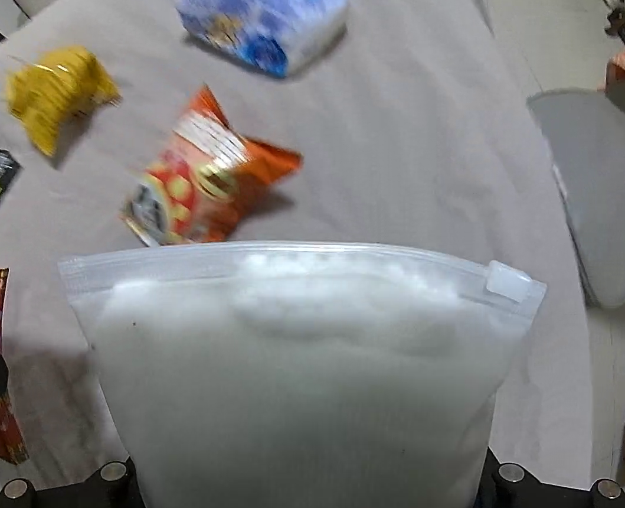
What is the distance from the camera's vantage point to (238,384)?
0.063 meters

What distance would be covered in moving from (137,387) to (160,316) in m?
0.016

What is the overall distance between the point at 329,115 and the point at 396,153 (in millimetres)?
39

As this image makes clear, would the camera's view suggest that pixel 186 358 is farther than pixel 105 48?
No

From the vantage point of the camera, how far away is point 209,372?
0.063 m

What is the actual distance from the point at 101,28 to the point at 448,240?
263 mm

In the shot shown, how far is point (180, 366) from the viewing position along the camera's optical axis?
0.063 metres

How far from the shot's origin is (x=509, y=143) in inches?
7.03

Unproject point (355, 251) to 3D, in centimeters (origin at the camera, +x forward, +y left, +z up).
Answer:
(6.7, -0.8, 0.0)

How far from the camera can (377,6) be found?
0.188 metres

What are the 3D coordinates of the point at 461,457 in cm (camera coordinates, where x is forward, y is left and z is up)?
(6.4, -3.2, -4.2)

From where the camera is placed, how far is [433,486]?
6.4 centimetres

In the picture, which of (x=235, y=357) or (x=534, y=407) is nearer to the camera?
(x=235, y=357)

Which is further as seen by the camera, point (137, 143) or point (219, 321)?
point (137, 143)

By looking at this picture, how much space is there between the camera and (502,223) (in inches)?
6.83

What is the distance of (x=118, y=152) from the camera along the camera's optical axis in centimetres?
17.9

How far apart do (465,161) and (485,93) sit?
0.051 m

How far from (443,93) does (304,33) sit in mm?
84

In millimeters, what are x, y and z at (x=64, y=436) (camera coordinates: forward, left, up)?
(160, 150, -103)

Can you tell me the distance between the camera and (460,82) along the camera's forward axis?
0.182 m
